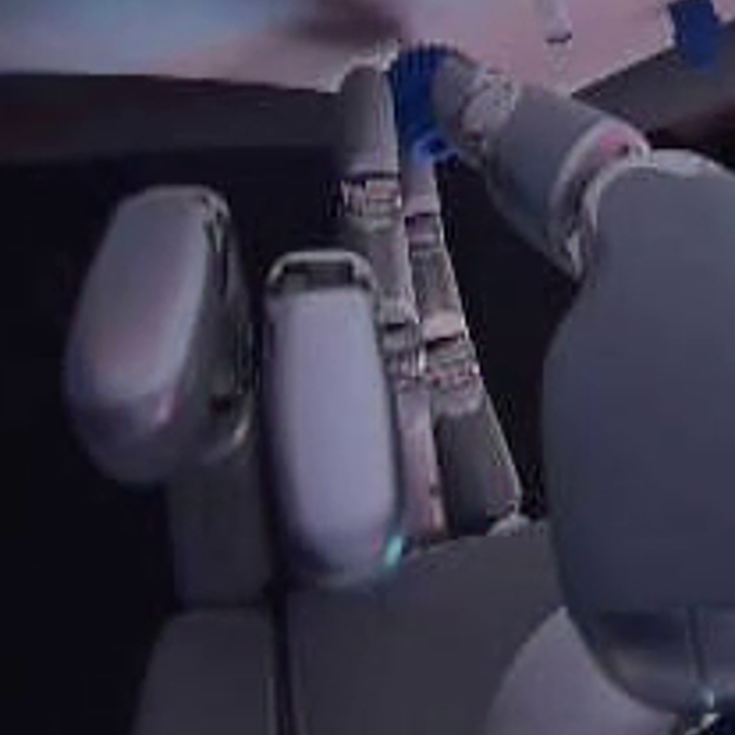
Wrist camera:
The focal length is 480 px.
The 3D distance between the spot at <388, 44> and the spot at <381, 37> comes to 6 mm.
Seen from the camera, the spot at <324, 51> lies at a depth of 126 mm.
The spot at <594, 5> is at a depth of 133 mm.
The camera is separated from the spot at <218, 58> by 112 mm.
